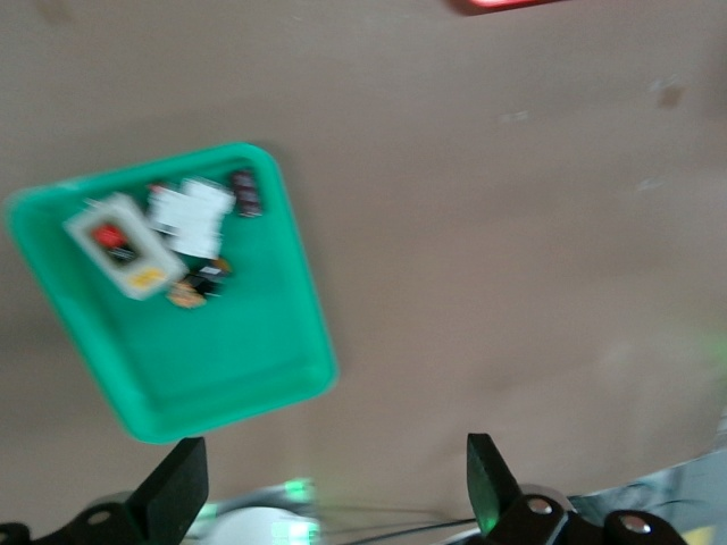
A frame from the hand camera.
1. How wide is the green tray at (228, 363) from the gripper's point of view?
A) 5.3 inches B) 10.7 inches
B) 10.7 inches
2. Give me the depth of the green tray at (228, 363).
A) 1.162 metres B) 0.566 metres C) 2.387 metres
B) 0.566 metres
